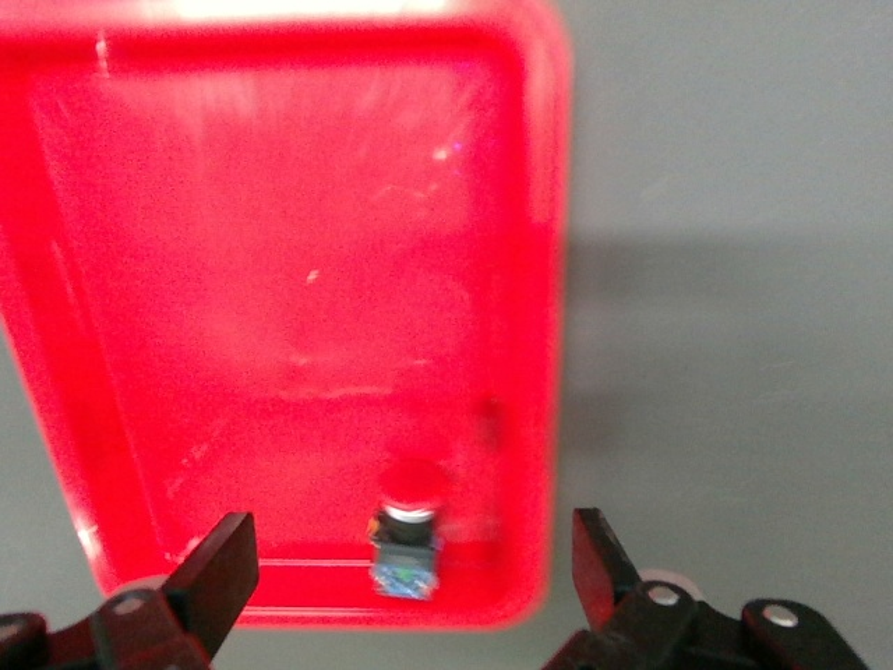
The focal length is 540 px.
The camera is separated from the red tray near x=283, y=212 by 26 cm.
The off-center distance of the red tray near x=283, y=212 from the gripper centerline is 7 cm to the left.
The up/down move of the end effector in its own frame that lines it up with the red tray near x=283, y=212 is 12 cm up.
